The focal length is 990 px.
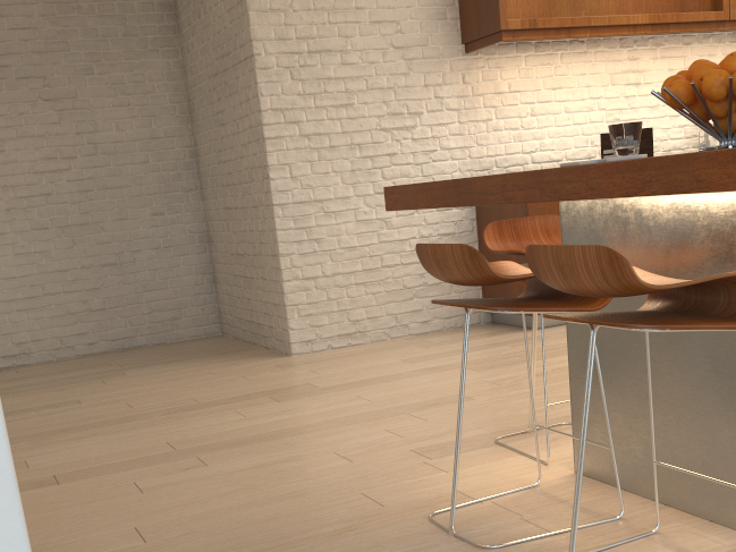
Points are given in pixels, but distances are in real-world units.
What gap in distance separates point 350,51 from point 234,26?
0.69 meters

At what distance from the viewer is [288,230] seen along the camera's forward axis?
5.90 metres

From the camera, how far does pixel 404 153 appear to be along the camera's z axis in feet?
20.3

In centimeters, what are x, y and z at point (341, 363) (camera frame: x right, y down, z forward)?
(-15, 49, 551)

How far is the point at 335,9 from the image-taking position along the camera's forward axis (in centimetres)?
598

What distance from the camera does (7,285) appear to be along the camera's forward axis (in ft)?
22.2

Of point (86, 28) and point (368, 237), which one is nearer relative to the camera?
point (368, 237)

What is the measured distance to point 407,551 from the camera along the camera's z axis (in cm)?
248

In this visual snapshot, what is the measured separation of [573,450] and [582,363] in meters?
0.48

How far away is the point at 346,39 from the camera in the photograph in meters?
6.01

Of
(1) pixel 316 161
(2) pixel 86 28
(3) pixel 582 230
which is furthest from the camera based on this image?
(2) pixel 86 28

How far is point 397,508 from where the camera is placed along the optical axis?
2.84 metres

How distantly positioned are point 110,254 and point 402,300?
85.8 inches

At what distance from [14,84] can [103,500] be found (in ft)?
14.0

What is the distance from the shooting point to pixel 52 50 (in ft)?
22.5

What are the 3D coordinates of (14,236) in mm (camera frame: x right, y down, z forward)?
(-2364, -252, 6767)

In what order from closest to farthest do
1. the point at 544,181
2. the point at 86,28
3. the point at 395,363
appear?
the point at 544,181 → the point at 395,363 → the point at 86,28

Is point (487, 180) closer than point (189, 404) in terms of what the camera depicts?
Yes

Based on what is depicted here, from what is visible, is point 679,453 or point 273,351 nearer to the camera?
point 679,453

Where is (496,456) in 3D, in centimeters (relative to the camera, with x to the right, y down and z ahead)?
(43, 61, 329)

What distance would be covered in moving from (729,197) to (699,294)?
0.28 m

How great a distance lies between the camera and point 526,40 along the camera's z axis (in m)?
6.46

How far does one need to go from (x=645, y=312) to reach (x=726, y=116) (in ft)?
2.02
